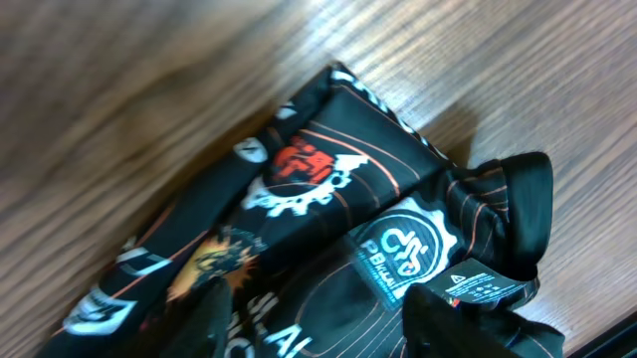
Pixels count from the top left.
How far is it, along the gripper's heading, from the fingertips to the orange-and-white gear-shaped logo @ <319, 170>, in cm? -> 3.6
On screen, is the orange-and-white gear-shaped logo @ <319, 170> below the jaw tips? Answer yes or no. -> no
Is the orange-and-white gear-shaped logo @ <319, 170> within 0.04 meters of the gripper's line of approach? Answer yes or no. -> yes
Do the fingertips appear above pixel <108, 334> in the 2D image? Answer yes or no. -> yes
